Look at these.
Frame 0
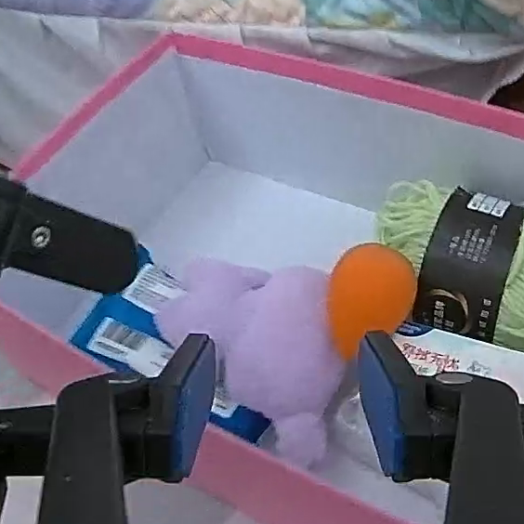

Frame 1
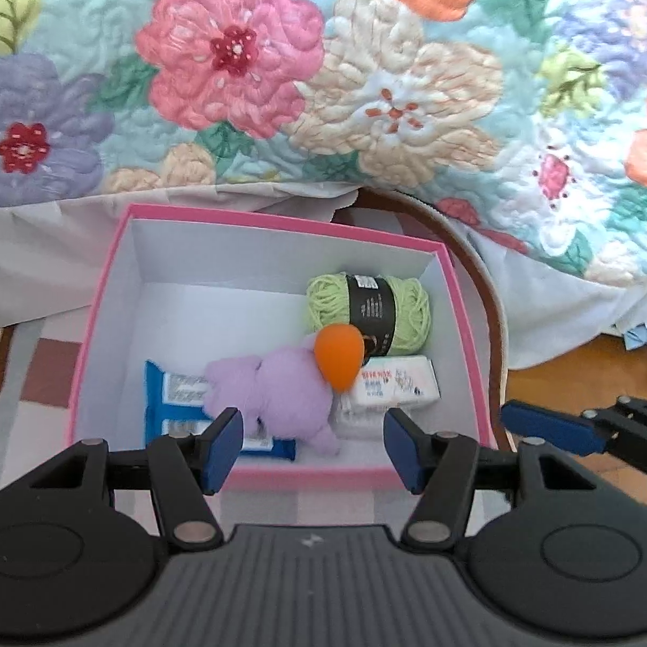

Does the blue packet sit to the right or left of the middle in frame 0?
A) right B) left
B)
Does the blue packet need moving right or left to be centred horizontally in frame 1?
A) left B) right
B)
